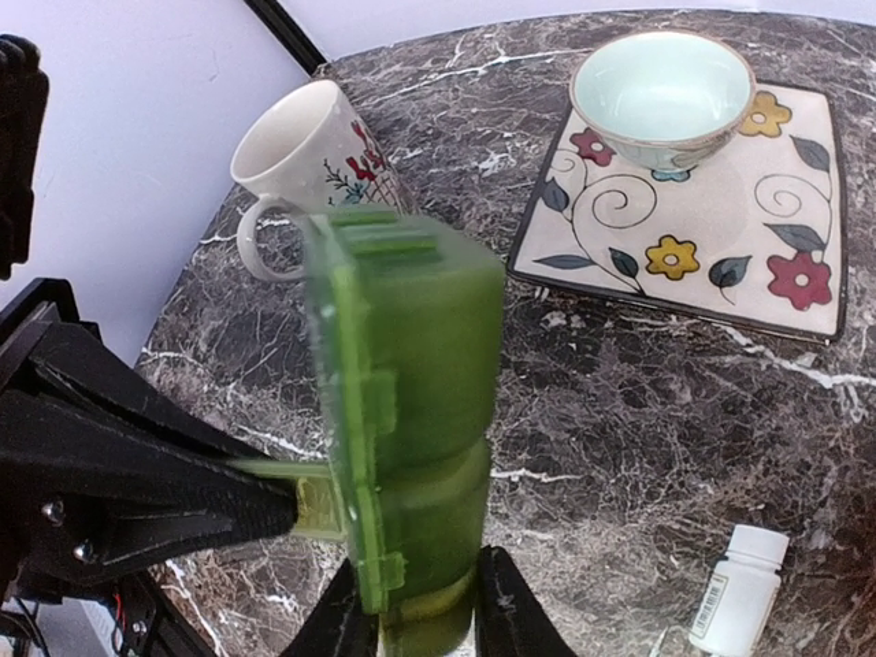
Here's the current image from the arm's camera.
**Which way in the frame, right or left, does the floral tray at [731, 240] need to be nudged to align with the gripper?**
left

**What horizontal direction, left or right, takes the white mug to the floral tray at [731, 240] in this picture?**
right

